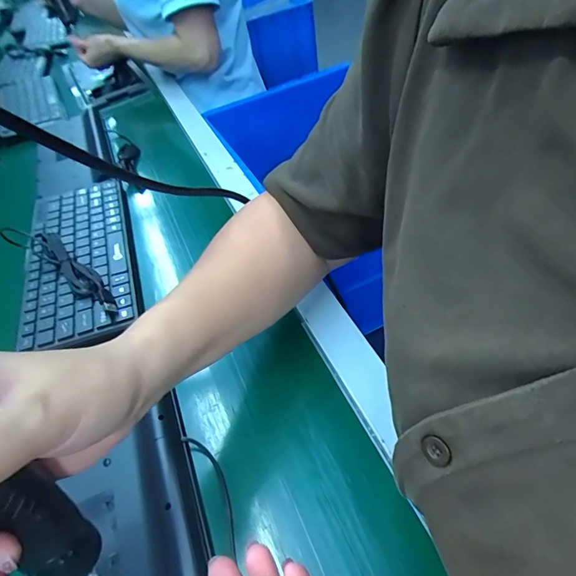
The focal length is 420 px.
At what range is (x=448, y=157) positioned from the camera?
190mm

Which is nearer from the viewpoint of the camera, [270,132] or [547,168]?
[547,168]

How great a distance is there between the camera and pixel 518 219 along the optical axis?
16.3 centimetres

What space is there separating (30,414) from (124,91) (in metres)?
0.87

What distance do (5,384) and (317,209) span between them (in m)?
0.21

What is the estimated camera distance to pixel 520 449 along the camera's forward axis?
0.507 ft

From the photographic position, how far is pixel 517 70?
0.534 feet

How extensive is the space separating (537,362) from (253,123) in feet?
2.75

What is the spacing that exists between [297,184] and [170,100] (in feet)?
2.21

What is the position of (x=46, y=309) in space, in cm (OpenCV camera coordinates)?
(-25.8, 2.3, 44.6)

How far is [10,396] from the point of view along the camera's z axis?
0.18 metres

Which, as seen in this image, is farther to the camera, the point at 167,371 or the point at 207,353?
the point at 207,353

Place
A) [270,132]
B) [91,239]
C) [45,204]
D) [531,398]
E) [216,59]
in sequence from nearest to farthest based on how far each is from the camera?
[531,398] → [91,239] → [45,204] → [216,59] → [270,132]

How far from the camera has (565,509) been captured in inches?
5.96

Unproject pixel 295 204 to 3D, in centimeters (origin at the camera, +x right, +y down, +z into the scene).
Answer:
(0.5, -6.3, 31.3)

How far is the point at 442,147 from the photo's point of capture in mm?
191

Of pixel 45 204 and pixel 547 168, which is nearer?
pixel 547 168

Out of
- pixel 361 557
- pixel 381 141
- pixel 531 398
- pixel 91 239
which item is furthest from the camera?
pixel 91 239

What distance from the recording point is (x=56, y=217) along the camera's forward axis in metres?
0.56

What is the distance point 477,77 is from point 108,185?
1.831ft

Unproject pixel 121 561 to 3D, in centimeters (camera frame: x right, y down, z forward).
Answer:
(-11.4, 18.7, 28.5)

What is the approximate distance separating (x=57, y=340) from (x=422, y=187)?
377mm

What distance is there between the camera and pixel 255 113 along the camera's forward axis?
0.87 m
